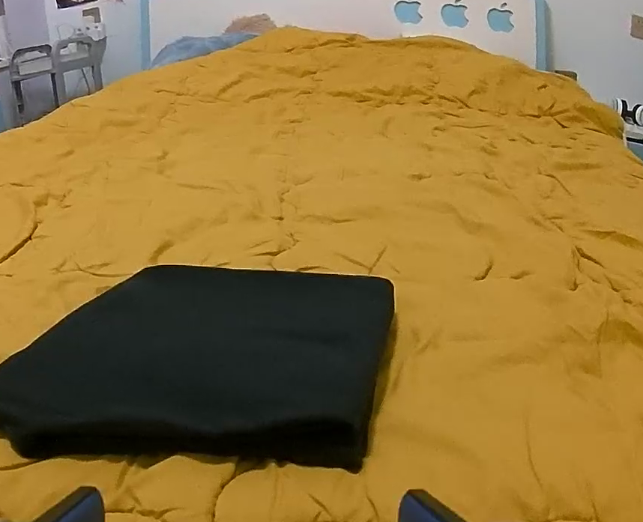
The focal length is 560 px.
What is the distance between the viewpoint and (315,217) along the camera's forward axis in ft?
2.267

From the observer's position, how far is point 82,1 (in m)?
2.179

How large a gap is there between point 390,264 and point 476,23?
1.735 meters

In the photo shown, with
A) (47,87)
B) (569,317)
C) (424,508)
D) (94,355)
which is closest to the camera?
(424,508)

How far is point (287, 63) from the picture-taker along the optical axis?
1.639 m

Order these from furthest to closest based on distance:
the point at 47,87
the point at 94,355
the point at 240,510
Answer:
the point at 47,87 → the point at 94,355 → the point at 240,510

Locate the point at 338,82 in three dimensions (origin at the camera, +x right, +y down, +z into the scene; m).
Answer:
(0.057, -0.514, 1.549)

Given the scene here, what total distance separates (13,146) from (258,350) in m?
0.959

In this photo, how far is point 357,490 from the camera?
24.9 centimetres

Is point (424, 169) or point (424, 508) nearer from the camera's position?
point (424, 508)

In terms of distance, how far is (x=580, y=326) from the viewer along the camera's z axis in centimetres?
38.6

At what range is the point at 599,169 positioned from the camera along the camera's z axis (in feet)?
3.225

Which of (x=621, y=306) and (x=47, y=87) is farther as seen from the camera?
(x=47, y=87)

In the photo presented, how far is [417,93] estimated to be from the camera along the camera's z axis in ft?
4.849

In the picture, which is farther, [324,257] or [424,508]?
[324,257]

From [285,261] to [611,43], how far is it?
79.22 inches

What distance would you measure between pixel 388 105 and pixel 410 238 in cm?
88.2

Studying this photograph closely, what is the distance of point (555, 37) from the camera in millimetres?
1952

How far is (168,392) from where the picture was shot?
30.7cm

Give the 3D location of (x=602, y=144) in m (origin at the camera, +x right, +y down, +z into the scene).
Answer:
(0.661, -0.295, 1.187)

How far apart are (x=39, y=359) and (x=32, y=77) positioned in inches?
78.28

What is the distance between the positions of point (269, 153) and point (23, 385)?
73.7cm

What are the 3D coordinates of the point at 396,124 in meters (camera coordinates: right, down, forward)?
(0.165, -0.301, 1.199)
